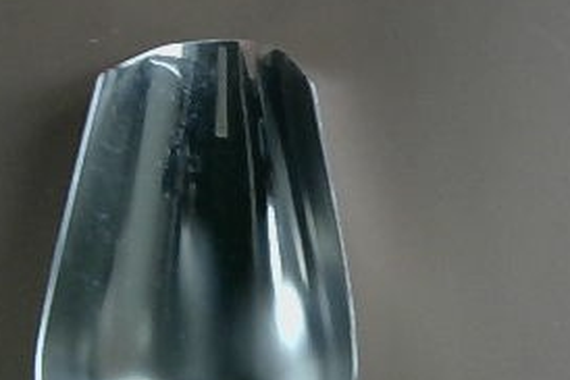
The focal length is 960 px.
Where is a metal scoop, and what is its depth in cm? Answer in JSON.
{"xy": [198, 349], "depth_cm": 30.2}
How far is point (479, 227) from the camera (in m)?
0.32
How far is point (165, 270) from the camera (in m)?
0.30
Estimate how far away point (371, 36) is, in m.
0.31
